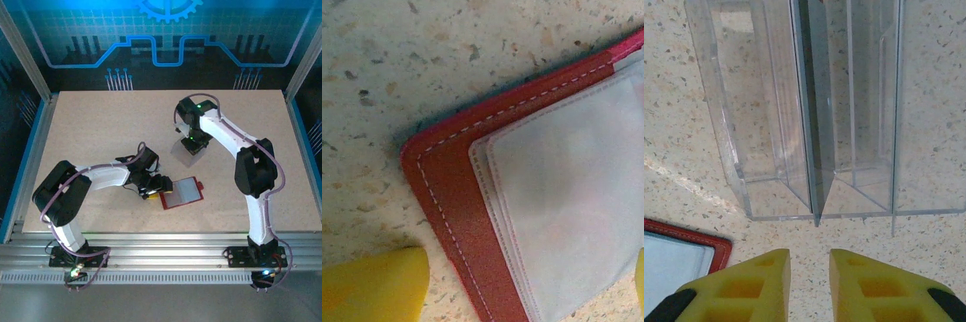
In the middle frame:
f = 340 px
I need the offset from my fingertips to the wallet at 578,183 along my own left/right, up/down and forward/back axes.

Should be 14 mm right, 16 mm up and 15 mm forward.

